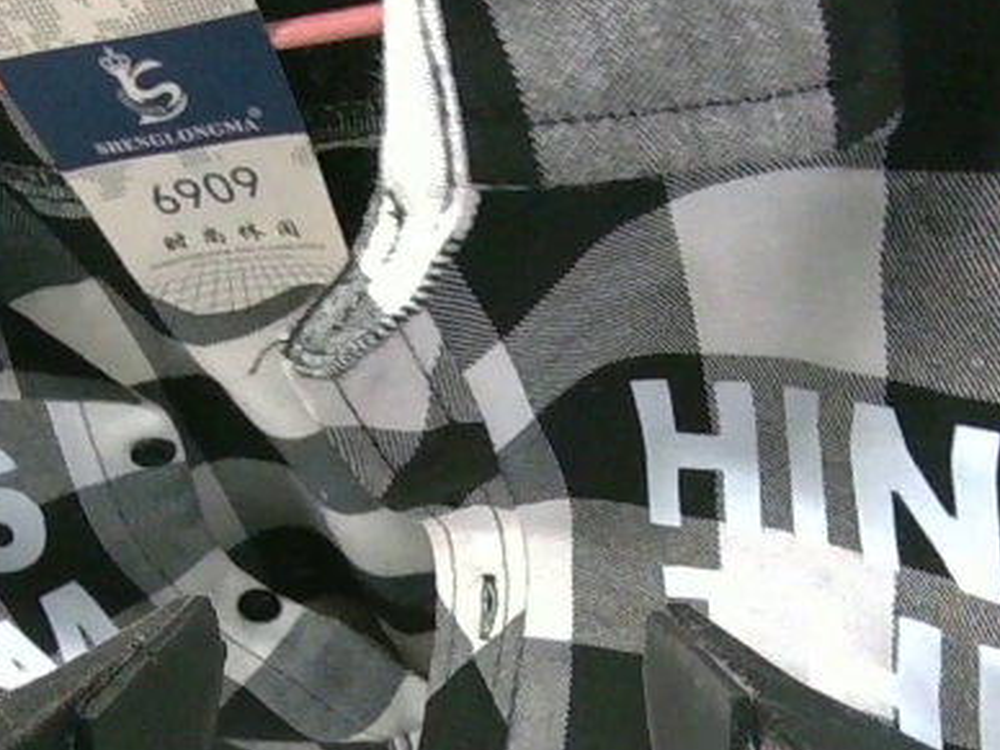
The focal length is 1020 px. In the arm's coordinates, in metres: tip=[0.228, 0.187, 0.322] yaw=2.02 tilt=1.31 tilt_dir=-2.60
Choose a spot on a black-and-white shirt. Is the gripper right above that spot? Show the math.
Black-and-white shirt: pixel (807, 284)
Going straight down, the gripper lands at: (595, 736)
Offset right in the picture ≈ 0.057 m
Offset up in the picture ≈ 0.059 m
Picture right, in the arm's axes = (cos(yaw), sin(yaw)) = (cos(2.02), sin(2.02)) = (-0.434, 0.901)
Picture up, in the arm's axes = (-sin(yaw), cos(yaw)) = (-0.901, -0.434)
Move = offset right × picture right + offset up × picture up = 0.057 × (-0.434, 0.901) + 0.059 × (-0.901, -0.434) = (-0.078, 0.026) m
New position = tip + move = (0.228, 0.187) + (-0.078, 0.026) = (0.150, 0.213) m
Length of the move = √((-0.078)² + 0.026²) = 0.082 m
Lined up (within 0.02 m)? 0.082 ≥ 0.02, so no
